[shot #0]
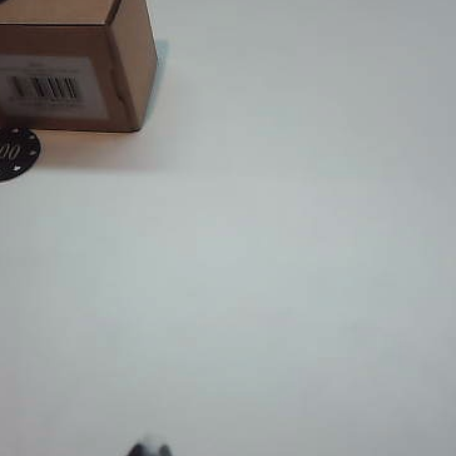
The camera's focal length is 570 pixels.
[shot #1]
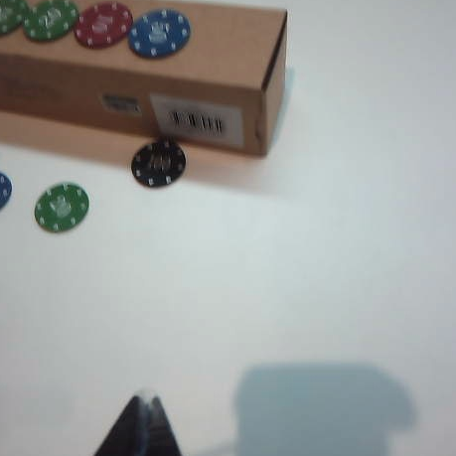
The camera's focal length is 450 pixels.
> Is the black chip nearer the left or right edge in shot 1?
Left
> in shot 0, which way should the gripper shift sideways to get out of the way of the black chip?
Right
